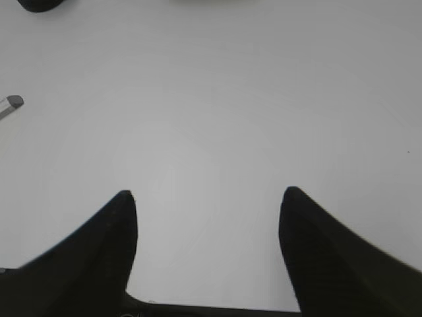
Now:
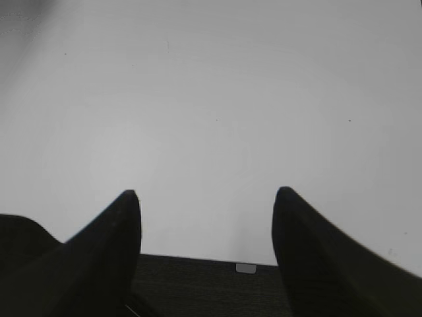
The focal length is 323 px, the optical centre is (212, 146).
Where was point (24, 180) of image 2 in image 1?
hidden
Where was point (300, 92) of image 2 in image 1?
[350, 126]
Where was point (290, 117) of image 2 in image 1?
[342, 154]
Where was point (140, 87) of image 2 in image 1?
[190, 137]
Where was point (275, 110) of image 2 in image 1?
[325, 148]
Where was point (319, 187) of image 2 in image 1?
[381, 228]
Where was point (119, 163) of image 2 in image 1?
[178, 215]
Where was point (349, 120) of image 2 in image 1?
[407, 151]
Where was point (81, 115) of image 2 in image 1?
[139, 171]
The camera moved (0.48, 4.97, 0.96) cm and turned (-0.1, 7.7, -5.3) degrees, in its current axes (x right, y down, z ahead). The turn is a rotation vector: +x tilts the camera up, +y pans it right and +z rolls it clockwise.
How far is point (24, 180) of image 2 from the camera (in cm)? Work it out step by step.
In image 1: hidden, so can't triangulate
Depth by eye: about 31.2 cm
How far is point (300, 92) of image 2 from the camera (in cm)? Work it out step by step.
In image 1: (350, 126)
Lens distortion: small
Corrected for the turn = (350, 126) rotated by (0.1, -7.7, 5.3) degrees = (302, 137)
Disparity in y = 137 - 92 = 45 px
Pixels from centre = 137 - 146 = -9 px
Depth = (focal length * move down - pixels from centre * move ahead) / disparity = (323 * 4.97 - (-9) * 0.96) / 45 = (1605.31 - (-8.64)) / 45 = 1613.95 / 45 = 35.9 cm
